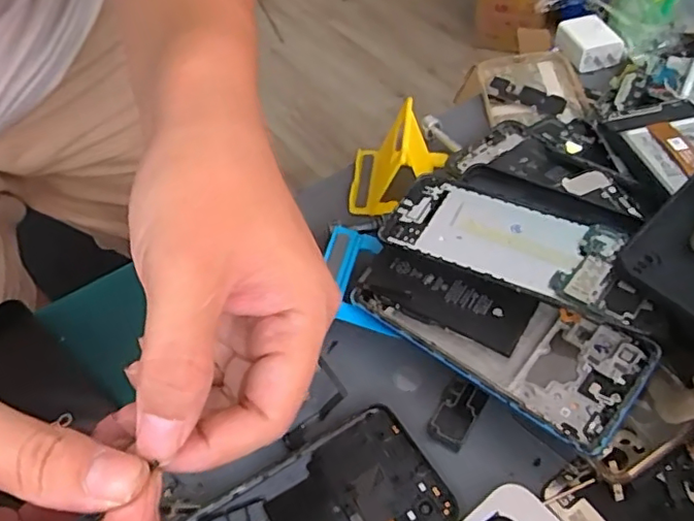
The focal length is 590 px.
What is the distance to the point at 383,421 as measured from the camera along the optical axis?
12.83 inches

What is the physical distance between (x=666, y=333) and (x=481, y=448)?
0.398 feet

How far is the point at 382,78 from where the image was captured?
6.012ft

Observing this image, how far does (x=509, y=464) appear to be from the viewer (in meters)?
0.312

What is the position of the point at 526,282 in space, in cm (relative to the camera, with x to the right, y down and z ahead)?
(9.9, 1.2, 32.2)

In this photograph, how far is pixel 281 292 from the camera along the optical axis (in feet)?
0.701

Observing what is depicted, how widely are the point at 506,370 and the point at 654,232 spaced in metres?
0.122

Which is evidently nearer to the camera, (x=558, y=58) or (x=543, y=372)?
(x=543, y=372)

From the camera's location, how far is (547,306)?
0.337 meters

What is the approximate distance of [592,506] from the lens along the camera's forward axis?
11.56 inches

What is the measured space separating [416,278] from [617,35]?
337 millimetres

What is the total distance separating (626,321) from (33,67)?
423 mm

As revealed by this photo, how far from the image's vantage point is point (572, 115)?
488mm

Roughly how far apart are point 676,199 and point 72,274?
575 millimetres

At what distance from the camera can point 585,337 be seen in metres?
0.326

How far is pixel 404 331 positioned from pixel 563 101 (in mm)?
275

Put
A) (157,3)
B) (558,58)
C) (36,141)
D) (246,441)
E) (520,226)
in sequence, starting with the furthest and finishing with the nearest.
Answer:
1. (558,58)
2. (36,141)
3. (520,226)
4. (157,3)
5. (246,441)

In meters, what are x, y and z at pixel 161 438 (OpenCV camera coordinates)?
(-0.062, 0.060, 0.200)

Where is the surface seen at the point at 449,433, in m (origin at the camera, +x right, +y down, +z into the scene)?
(0.057, 0.096, 0.325)

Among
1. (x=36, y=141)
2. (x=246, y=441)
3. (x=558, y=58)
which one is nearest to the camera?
(x=246, y=441)

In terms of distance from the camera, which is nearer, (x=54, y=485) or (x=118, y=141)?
(x=54, y=485)

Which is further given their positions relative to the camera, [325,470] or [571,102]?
[571,102]

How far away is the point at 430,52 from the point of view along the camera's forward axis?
1936 mm
